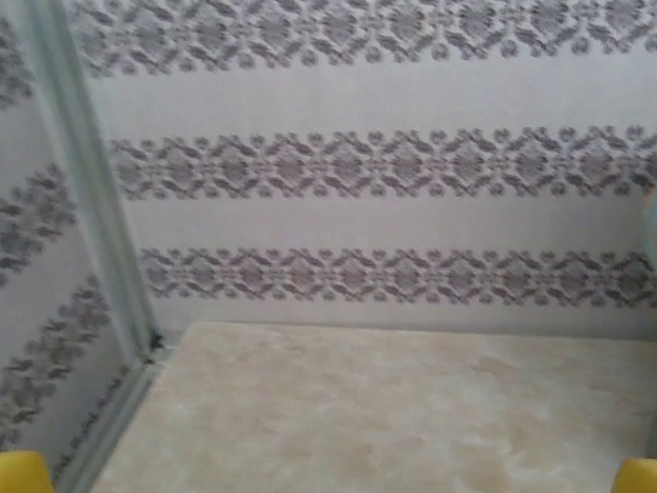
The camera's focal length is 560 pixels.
<question>Is the camera more than 50 inches away from the point at [336, 195]? Reply YES or NO.</question>
<answer>NO</answer>
<question>What's the distance from my viewpoint to the point at [456, 56]? Answer in inches. Leave out the unit.</question>
<answer>20.2</answer>
<question>What is the depth value of the point at [346, 49]? Answer in inches. Leave out the unit.</question>
<answer>20.6</answer>
